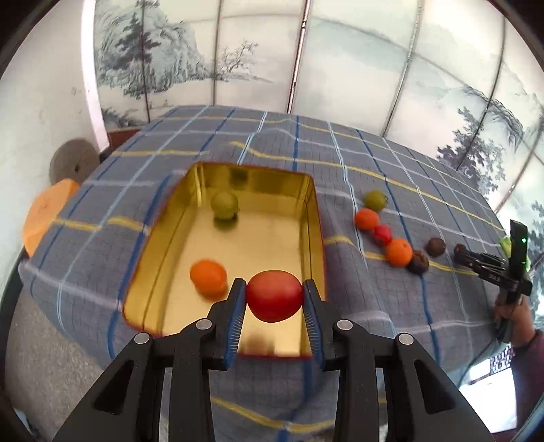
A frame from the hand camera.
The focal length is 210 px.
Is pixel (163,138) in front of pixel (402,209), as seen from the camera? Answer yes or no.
No.
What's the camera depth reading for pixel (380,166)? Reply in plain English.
Roughly 45.1 cm from the viewpoint.
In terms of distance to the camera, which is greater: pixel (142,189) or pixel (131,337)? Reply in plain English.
Probably pixel (142,189).
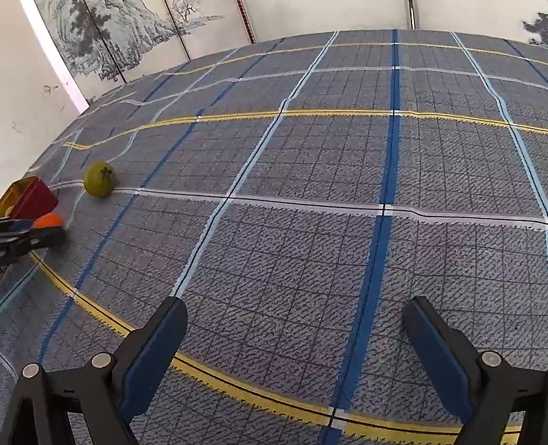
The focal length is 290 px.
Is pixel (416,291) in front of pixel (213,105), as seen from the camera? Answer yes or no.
Yes.
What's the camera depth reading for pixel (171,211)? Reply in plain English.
Roughly 20.7 cm from the viewpoint.
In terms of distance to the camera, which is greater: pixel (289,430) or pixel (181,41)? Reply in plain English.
Probably pixel (181,41).
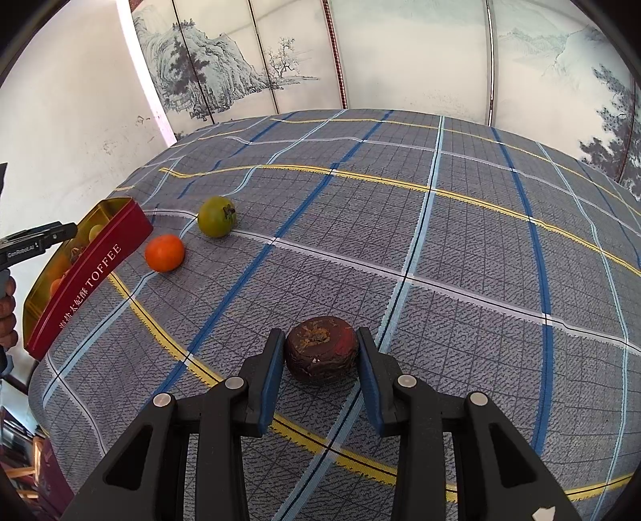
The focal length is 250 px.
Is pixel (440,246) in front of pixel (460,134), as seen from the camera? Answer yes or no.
Yes.
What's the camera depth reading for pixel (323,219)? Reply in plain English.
Roughly 20.1 cm from the viewpoint.
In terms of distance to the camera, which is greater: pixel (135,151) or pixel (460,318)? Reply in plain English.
Probably pixel (135,151).
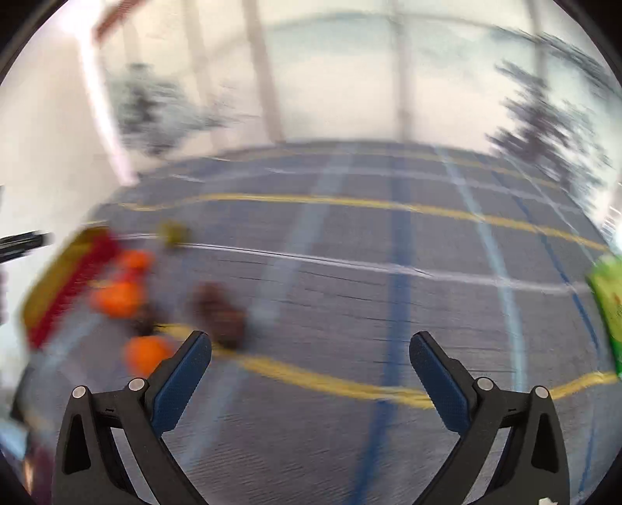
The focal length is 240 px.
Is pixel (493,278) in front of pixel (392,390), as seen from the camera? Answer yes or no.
No.
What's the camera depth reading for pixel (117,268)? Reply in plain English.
Roughly 25.4 cm from the viewpoint.
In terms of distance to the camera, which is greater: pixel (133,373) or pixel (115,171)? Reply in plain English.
Probably pixel (115,171).
